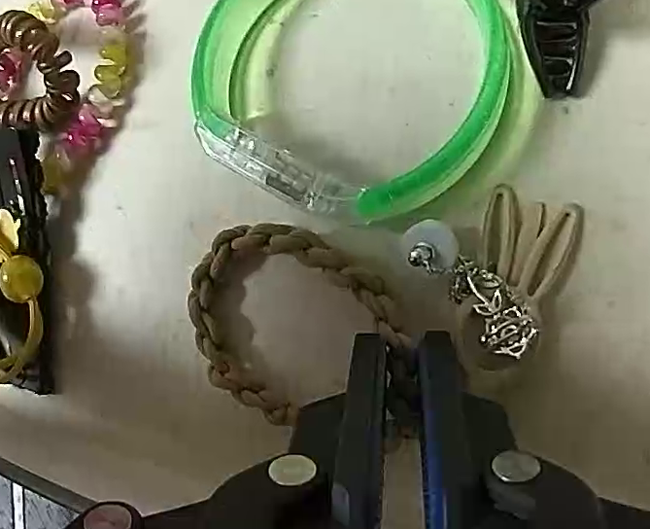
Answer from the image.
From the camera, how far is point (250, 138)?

13.3 cm.

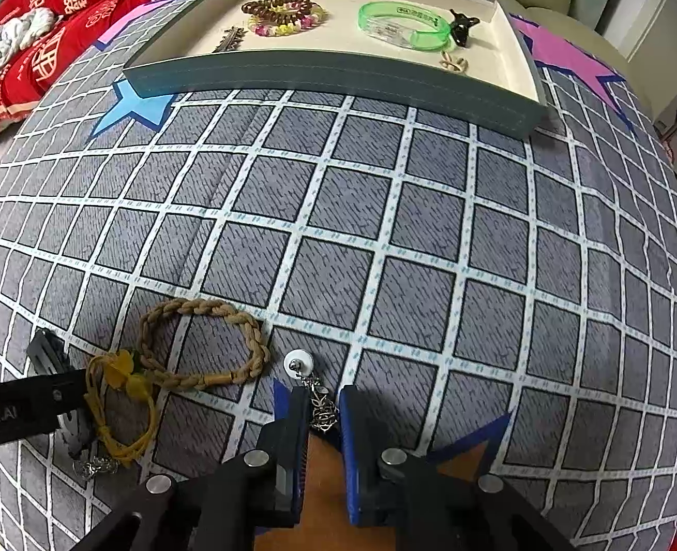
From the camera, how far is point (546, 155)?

17.0 cm.

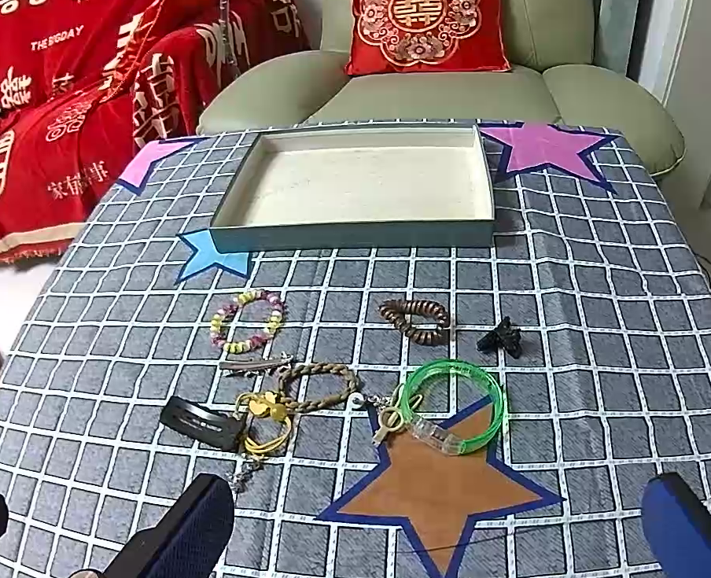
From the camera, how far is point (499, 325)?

39.0 cm.

